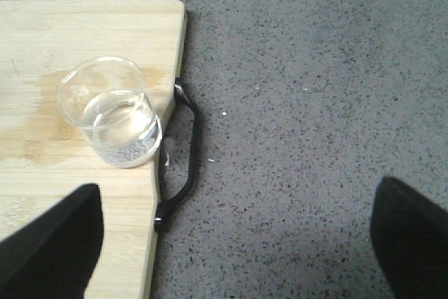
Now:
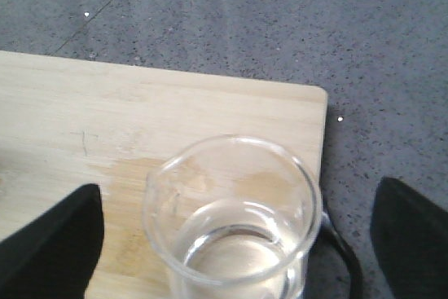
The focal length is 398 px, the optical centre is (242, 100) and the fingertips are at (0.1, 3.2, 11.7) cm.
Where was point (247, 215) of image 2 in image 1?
[120, 97]
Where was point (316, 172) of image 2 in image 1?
[174, 62]
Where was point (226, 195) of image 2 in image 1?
[106, 89]
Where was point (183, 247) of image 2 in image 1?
[88, 119]
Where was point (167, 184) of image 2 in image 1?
[68, 88]
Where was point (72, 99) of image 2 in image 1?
out of view
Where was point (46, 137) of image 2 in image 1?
out of view
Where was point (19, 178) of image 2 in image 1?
out of view
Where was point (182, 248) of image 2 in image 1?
[88, 120]
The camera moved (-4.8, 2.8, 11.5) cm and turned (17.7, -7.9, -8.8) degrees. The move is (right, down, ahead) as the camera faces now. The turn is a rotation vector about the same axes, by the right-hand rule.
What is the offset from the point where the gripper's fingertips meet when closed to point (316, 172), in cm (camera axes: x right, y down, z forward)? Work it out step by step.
Same point in image 1: (174, 62)
Lens distortion: small
Without the rotation = (174, 62) rotated by (-17.7, 7.9, 8.8) degrees = (226, 180)
Parallax in x = 226 - 316 = -90 px
Pixels from centre = 226 - 242 = -16 px
Depth = (focal length × move right - pixels from centre × move ahead) / parallax = (398 × (-4.8) - (-16) × 11.5) / (-90) = (-1910.4 - (-184)) / (-90) = -1726.4 / (-90) = 19.2 cm
Right of the camera = (x - centre x) × depth / focal length = (316 - 242) × 19.2 / 398 = 3.6 cm
Down from the camera = (y - centre y) × depth / focal length = (172 - 100) × 19.2 / 398 = 3.5 cm
Offset = (right, down, depth) - fingertips = (3.6, 3.5, 19.2) - (0.1, 3.2, 11.7) = (3.5, 0.3, 7.5) cm
Would closing now pinch that exact spot? no
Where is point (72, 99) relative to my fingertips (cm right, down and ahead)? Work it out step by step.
Same point in image 1: out of view, so can't triangulate
Depth ≈ 24.5 cm
Right of the camera = (x - centre x) × depth / focal length = (72 - 242) × 24.5 / 398 = -10.5 cm
Down from the camera = (y - centre y) × depth / focal length = (99 - 100) × 24.5 / 398 = -0.1 cm
Offset = (right, down, depth) - fingertips = (-10.5, -0.1, 24.5) - (0.1, 3.2, 11.7) = (-10.6, -3.3, 12.8) cm
Would closing now pinch that exact spot? no
